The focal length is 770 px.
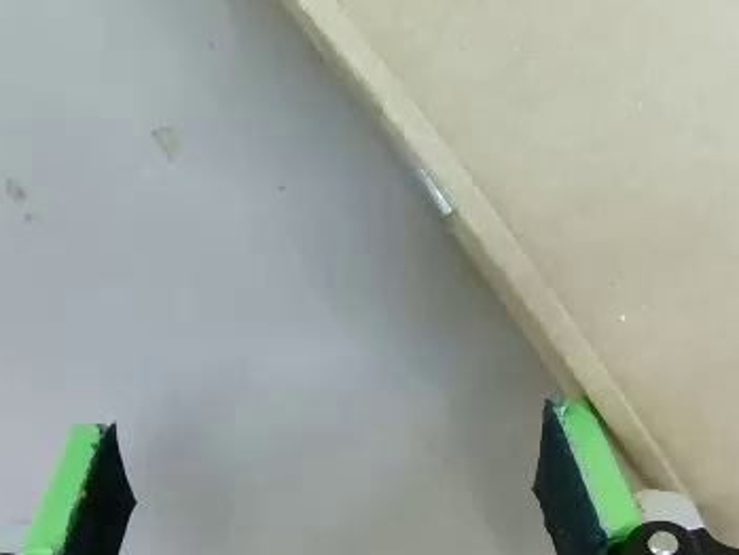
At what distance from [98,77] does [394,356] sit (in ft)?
0.457

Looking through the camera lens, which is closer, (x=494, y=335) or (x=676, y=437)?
(x=676, y=437)

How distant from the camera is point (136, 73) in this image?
24.9 cm

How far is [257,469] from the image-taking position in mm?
243

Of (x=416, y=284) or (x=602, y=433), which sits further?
(x=416, y=284)

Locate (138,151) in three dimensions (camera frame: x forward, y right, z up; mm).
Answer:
(248, -77, 42)

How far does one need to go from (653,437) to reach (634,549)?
0.134ft

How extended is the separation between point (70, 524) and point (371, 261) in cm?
14.8

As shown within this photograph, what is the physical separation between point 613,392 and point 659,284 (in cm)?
2.2

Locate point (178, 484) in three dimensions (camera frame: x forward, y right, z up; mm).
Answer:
(245, -62, -70)

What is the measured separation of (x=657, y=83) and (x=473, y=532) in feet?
0.536

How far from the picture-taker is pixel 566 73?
128mm

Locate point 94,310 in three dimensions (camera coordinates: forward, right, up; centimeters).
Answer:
(24.8, -9.2, -1.2)

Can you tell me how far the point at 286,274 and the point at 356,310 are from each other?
0.082 ft

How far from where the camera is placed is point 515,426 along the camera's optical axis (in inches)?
9.38

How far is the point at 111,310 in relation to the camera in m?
0.248

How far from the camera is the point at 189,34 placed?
0.248m

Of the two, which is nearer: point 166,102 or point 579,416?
point 579,416

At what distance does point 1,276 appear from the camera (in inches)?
9.85

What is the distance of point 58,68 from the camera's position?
0.822 ft

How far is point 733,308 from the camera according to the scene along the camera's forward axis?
12.5 centimetres
